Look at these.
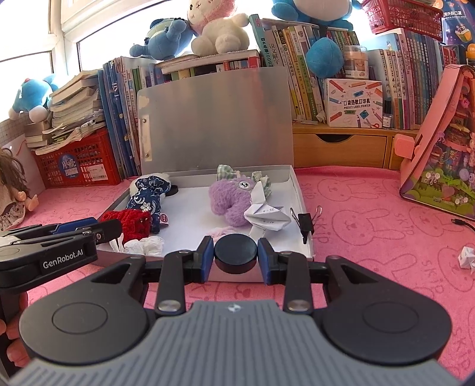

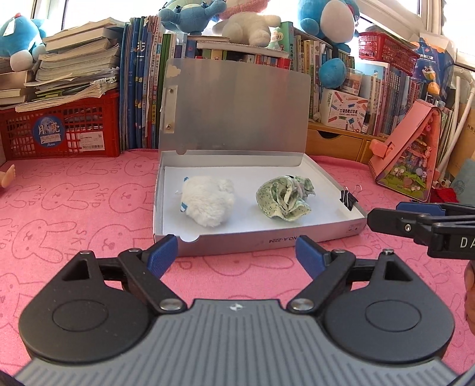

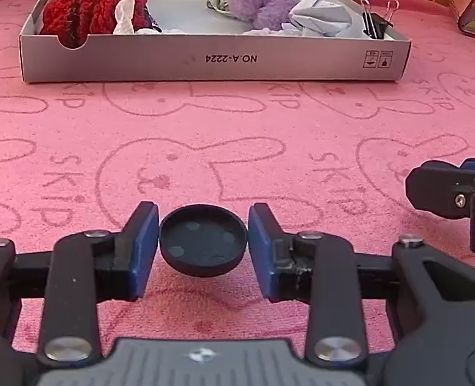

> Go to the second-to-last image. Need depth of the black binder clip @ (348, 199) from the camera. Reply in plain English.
The camera depth at the black binder clip @ (348, 199) is 13.2 in.
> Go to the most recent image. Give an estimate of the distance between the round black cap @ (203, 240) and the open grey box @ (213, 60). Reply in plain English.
The real-world distance between the round black cap @ (203, 240) and the open grey box @ (213, 60) is approximately 6.9 in.
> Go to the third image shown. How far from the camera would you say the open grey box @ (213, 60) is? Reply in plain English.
The range from the camera to the open grey box @ (213, 60) is 12.0 in.
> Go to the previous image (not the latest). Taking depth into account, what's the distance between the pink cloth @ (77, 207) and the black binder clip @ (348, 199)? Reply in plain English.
The pink cloth @ (77, 207) and the black binder clip @ (348, 199) sit about 16.8 in from each other.
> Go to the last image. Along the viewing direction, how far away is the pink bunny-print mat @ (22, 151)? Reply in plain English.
The camera sees the pink bunny-print mat @ (22, 151) at a depth of 9.0 in.
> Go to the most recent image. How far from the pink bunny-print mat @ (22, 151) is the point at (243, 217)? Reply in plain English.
The estimated distance from the pink bunny-print mat @ (22, 151) to the point at (243, 217) is 4.9 in.
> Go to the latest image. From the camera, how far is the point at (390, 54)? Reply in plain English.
The range from the camera to the point at (390, 54) is 13.2 in.
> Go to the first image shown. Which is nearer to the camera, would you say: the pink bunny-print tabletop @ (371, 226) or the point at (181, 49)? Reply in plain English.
Of the pink bunny-print tabletop @ (371, 226) and the point at (181, 49), the lower depth value goes to the pink bunny-print tabletop @ (371, 226).
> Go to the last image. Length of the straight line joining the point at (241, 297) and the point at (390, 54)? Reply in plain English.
The Euclidean distance from the point at (241, 297) to the point at (390, 54) measures 9.8 in.
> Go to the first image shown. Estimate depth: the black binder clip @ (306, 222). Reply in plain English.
Seen from the camera, the black binder clip @ (306, 222) lies at a depth of 9.3 in.
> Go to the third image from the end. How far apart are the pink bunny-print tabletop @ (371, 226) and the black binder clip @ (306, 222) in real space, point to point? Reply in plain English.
Between the pink bunny-print tabletop @ (371, 226) and the black binder clip @ (306, 222), the distance is 4.5 in.
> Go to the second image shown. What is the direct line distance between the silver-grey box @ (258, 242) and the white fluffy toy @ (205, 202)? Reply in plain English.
As the crow flies, the silver-grey box @ (258, 242) to the white fluffy toy @ (205, 202) is 3.1 in.
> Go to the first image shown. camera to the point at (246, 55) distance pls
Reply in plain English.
From the look of it, the point at (246, 55) is 14.4 in from the camera.
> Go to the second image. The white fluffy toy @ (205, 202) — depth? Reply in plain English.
The white fluffy toy @ (205, 202) sits 10.6 in from the camera.
